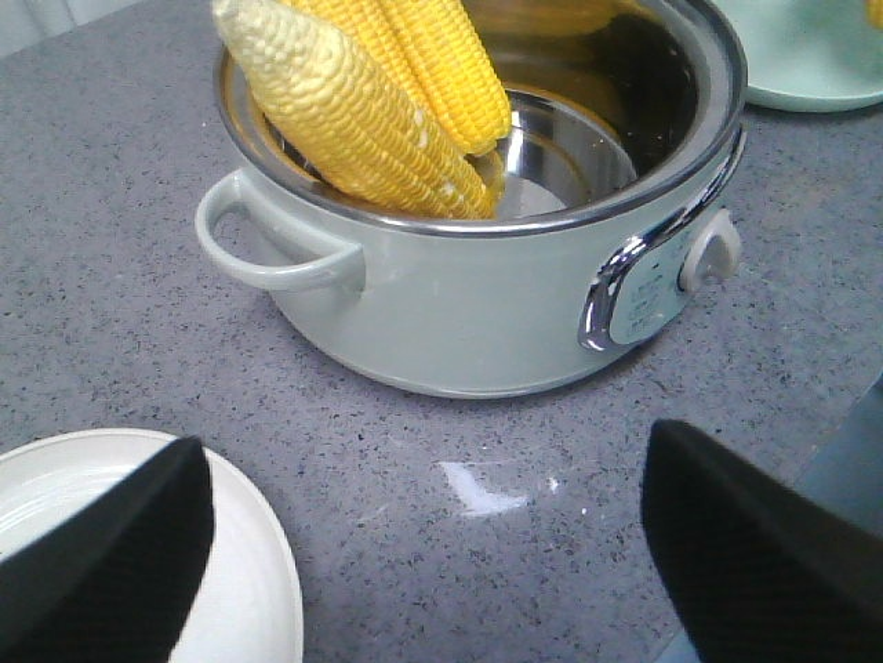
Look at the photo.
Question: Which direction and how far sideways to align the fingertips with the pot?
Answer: right by 0.039 m

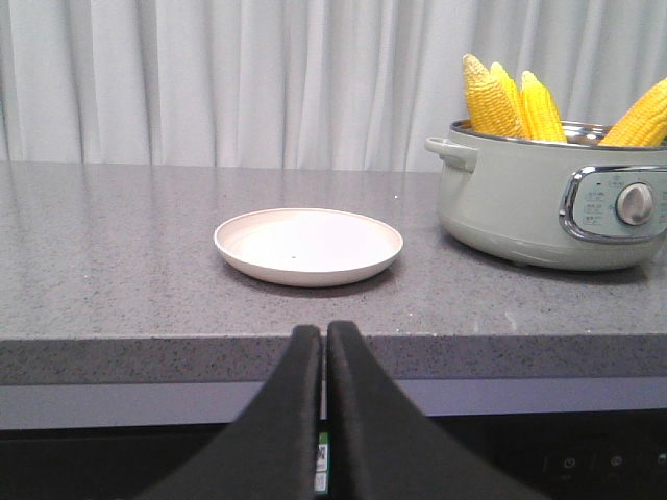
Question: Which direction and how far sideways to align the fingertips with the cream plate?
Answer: left by 0.020 m

